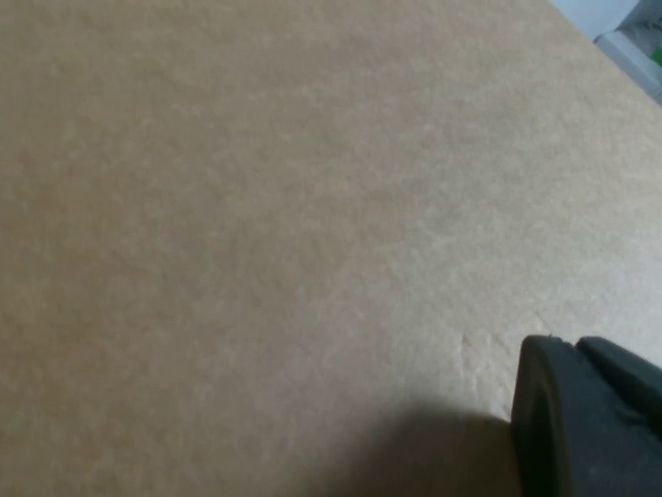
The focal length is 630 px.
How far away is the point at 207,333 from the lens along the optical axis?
118 millimetres

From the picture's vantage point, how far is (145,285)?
120mm

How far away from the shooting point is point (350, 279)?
0.134 metres

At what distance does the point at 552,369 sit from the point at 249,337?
0.178ft

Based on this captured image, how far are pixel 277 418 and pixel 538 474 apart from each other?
0.147 feet

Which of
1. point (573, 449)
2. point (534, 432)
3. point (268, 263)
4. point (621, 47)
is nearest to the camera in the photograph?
point (573, 449)

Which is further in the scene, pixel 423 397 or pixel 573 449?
pixel 423 397

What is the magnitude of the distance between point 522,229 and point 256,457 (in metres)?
0.090

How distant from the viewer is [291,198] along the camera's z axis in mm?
143

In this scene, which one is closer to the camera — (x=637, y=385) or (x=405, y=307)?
(x=637, y=385)

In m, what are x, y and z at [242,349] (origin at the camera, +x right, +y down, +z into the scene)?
(-0.017, 0.018, 0.118)

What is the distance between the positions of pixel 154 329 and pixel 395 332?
4.8 centimetres

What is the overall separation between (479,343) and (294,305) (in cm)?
4.1

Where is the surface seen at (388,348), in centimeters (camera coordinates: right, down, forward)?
(1.1, 1.9, 12.8)

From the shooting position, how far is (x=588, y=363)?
0.345ft

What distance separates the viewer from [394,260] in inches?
5.55

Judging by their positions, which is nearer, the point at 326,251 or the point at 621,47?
the point at 326,251

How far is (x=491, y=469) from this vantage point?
0.120m

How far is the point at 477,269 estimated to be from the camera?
0.482 ft

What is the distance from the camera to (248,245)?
0.132 metres

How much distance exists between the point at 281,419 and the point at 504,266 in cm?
6.8

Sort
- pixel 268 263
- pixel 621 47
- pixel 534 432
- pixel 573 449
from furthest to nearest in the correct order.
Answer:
pixel 621 47 → pixel 268 263 → pixel 534 432 → pixel 573 449

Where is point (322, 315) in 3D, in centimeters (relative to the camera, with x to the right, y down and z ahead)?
(-0.2, 1.2, 12.7)
